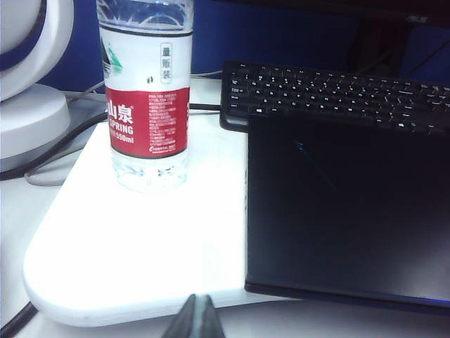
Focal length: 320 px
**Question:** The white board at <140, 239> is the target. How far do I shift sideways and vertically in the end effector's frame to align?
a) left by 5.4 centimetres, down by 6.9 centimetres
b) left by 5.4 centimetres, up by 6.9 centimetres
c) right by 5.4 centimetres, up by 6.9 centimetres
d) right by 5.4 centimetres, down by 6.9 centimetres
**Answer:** a

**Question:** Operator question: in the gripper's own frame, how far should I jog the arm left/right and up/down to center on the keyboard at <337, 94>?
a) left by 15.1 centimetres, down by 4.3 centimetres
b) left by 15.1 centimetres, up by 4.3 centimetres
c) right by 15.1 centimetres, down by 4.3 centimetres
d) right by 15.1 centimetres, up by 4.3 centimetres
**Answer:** c

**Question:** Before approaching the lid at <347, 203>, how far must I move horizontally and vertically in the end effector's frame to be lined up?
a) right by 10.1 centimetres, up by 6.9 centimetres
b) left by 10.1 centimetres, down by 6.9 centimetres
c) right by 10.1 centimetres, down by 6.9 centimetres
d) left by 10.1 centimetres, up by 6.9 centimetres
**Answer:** c

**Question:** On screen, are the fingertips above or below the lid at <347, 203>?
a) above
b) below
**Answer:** b

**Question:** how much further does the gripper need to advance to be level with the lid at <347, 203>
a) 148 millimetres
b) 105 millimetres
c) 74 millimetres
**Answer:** a

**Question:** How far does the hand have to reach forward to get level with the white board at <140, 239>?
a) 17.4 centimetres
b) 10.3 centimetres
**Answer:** b

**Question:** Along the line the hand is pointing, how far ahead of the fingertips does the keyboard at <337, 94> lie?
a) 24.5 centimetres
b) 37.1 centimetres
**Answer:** b

